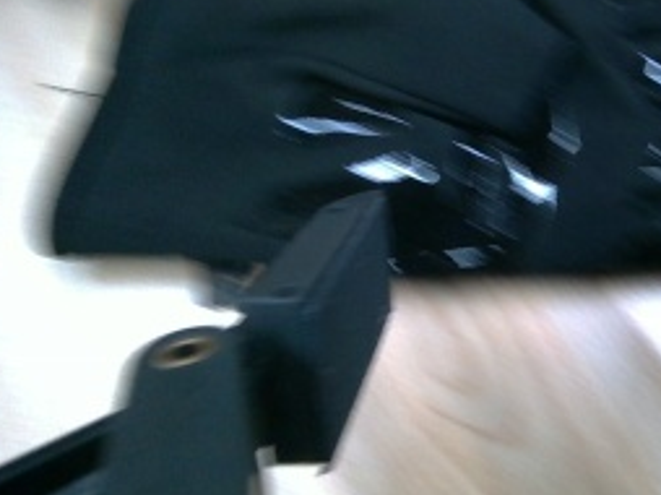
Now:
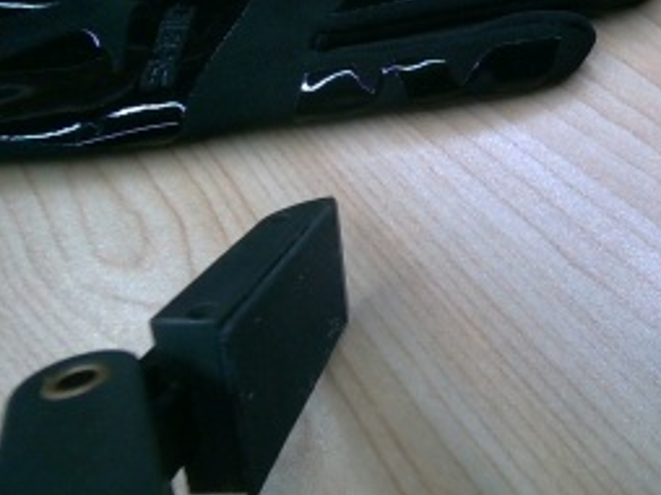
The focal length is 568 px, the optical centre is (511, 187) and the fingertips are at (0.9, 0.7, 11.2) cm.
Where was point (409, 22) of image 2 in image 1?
out of view
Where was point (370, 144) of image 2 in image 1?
out of view
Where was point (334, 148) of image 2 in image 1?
[630, 297]
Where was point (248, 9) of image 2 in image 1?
[573, 160]
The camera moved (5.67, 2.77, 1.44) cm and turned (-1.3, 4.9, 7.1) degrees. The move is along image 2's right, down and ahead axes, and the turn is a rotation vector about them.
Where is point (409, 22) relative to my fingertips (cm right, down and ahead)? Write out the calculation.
In image 1: out of view, so can't triangulate
Depth by eye: about 12.1 cm
Right of the camera = (x - centre x) * depth / focal length = (409 - 511) * 12.1 / 568 = -2.2 cm
Down from the camera = (y - centre y) * depth / focal length = (22 - 187) * 12.1 / 568 = -3.5 cm
Offset = (right, down, depth) - fingertips = (-2.2, -3.5, 12.1) - (0.9, 0.7, 11.2) = (-3.1, -4.2, 0.9) cm
Between the fingers? no
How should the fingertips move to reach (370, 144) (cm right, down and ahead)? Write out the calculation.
In image 1: out of view, so can't triangulate
Depth by eye: about 12.0 cm
Right of the camera = (x - centre x) * depth / focal length = (370 - 511) * 12.0 / 568 = -3.0 cm
Down from the camera = (y - centre y) * depth / focal length = (144 - 187) * 12.0 / 568 = -0.9 cm
Offset = (right, down, depth) - fingertips = (-3.0, -0.9, 12.0) - (0.9, 0.7, 11.2) = (-3.9, -1.6, 0.8) cm
Between the fingers? maybe
